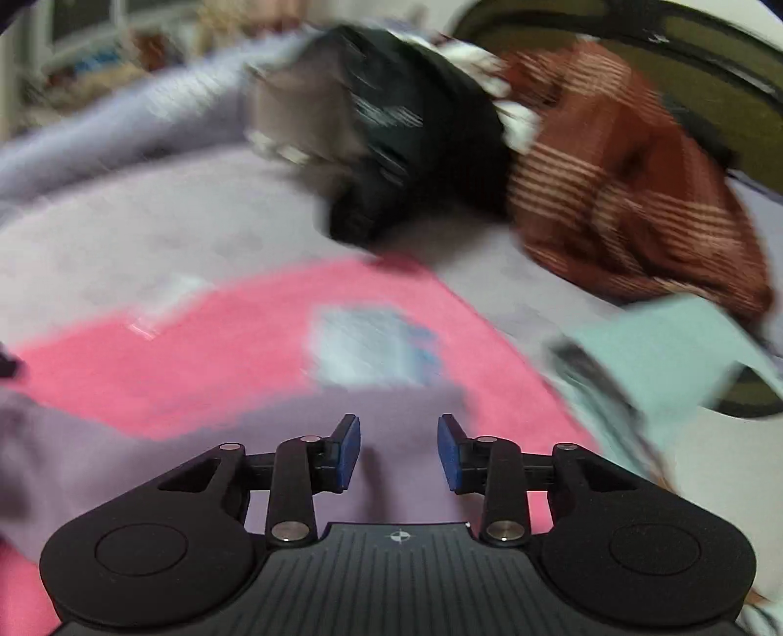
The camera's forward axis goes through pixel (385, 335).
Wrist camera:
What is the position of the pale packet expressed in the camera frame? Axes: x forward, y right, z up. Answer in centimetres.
(26.5, -2.1, -0.8)
